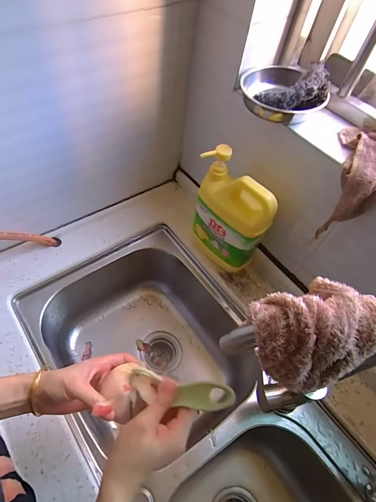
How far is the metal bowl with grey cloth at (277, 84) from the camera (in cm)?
47.0
